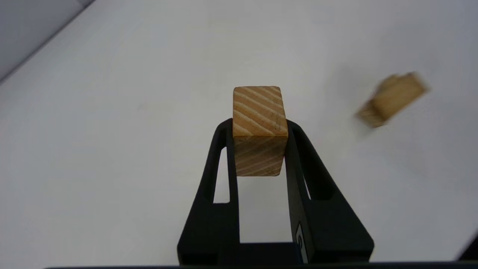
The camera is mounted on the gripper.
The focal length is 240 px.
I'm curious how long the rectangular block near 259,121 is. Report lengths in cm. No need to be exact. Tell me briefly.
Probably 5 centimetres.

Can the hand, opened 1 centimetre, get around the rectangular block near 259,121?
No.

